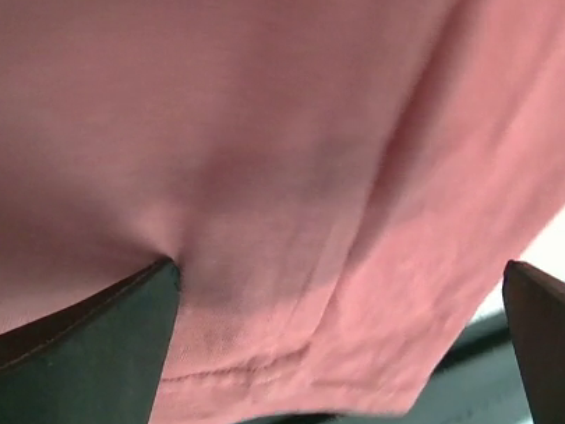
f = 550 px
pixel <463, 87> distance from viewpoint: 0.138m
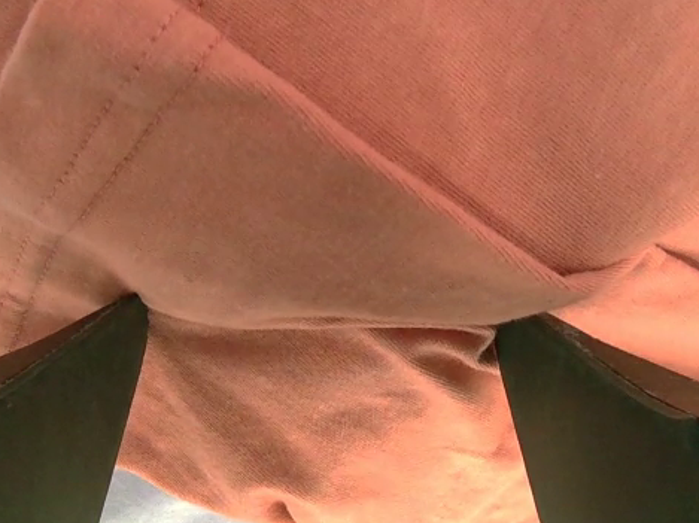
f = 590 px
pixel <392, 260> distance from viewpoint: 0.126m
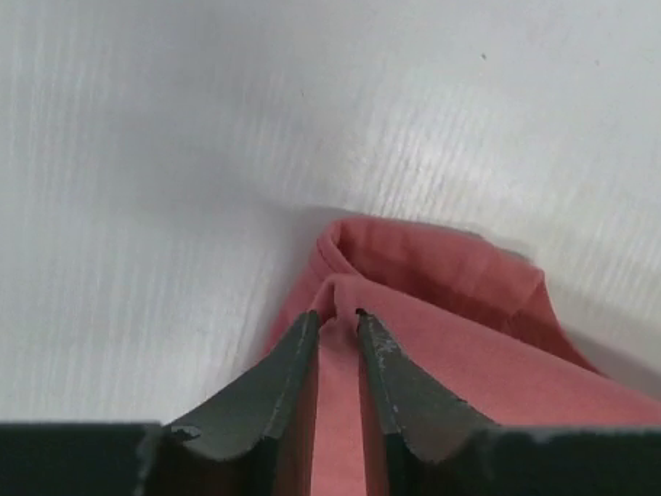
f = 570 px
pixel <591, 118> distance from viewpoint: 0.192m
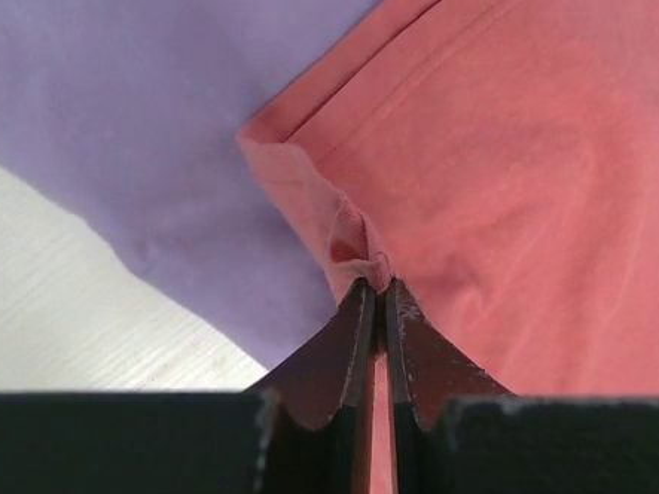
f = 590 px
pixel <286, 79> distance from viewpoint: 0.231m
